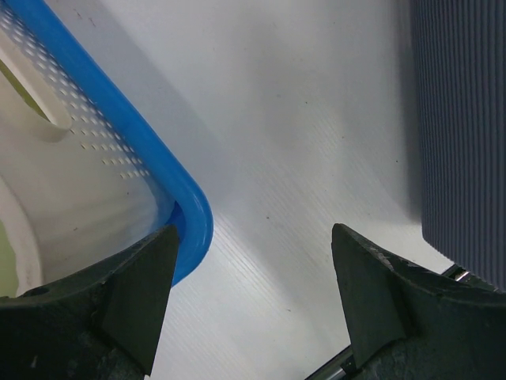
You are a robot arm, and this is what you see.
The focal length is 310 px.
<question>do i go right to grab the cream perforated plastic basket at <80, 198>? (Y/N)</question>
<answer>N</answer>
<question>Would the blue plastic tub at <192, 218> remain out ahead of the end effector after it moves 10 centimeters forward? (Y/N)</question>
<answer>N</answer>
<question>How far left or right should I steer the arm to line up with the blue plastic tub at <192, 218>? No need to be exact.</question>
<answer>0.04 meters to the left</answer>
